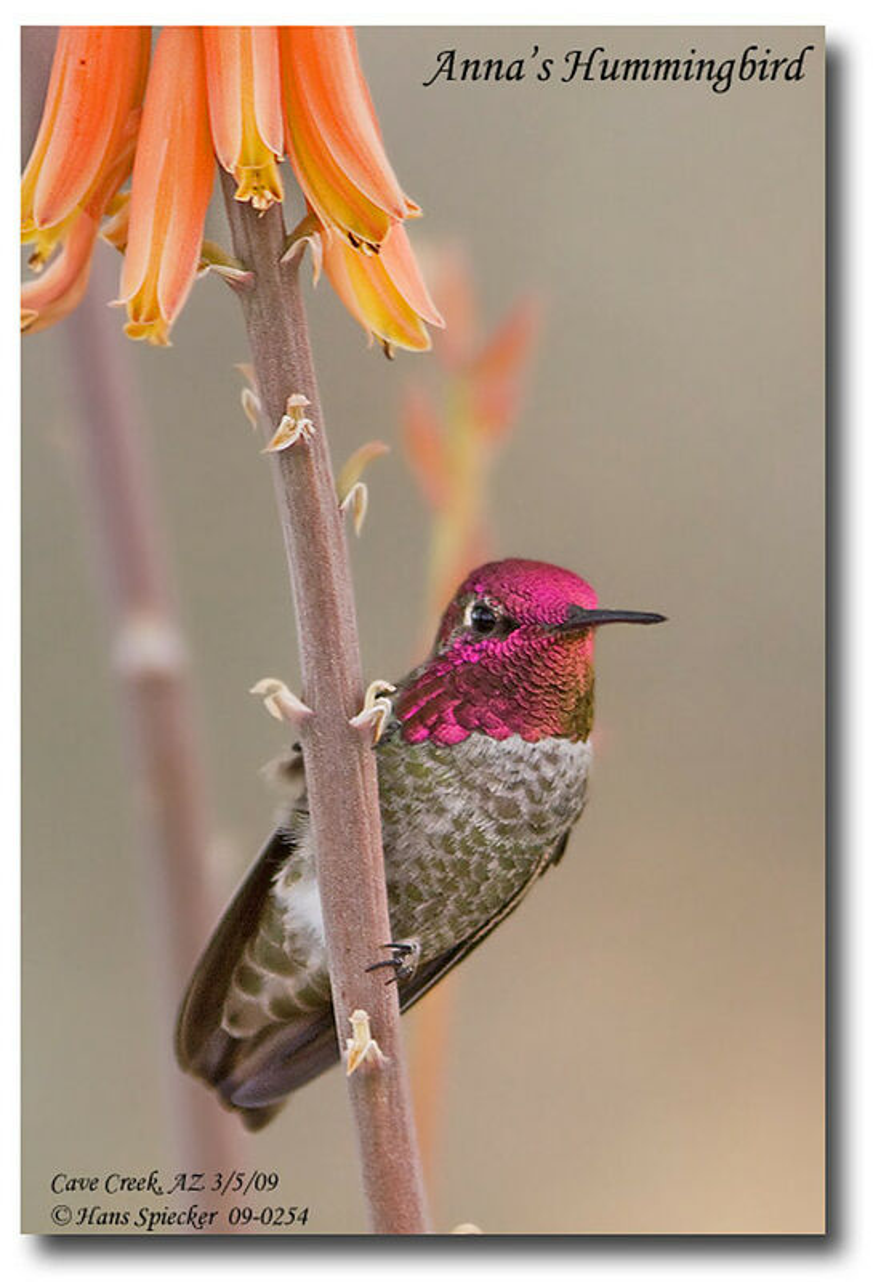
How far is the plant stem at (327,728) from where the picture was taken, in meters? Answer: 0.285 m.
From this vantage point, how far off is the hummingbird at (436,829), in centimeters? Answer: 29.3 cm.
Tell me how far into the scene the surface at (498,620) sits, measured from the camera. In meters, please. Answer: 0.296 m.
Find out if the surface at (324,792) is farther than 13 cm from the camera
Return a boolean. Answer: True
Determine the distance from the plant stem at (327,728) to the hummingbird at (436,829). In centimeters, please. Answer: 2.1 cm.
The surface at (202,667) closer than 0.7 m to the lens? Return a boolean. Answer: True
